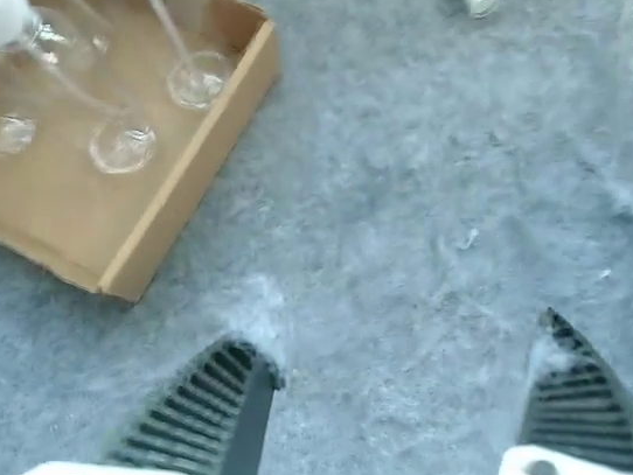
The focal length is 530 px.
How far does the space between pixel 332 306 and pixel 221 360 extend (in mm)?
155

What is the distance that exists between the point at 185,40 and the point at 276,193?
106mm

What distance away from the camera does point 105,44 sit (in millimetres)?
303

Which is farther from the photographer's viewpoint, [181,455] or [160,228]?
[160,228]

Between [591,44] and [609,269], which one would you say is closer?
[609,269]

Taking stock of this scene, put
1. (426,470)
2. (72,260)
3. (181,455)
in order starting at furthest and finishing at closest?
(72,260)
(426,470)
(181,455)

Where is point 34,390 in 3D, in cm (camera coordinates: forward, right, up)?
(26.1, -14.0, -7.6)

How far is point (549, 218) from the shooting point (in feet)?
0.86

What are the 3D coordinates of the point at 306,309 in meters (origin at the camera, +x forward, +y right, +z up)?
(0.260, -0.005, -0.036)

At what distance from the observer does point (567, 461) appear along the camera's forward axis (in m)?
0.07

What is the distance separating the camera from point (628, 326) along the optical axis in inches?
9.72

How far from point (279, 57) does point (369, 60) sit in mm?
50

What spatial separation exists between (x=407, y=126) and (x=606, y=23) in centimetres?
12.1

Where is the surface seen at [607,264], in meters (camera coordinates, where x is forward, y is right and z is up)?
(0.254, 0.139, -0.013)

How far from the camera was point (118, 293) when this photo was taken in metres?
0.24

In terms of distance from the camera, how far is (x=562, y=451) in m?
0.08

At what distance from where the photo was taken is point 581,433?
0.08 metres

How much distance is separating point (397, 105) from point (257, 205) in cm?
9.2

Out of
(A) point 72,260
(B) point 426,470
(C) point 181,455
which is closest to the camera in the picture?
(C) point 181,455

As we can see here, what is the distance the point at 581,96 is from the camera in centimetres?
27.4

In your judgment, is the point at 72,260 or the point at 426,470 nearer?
the point at 426,470

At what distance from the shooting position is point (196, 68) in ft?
0.96

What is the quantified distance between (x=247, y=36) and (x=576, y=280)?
20.7cm
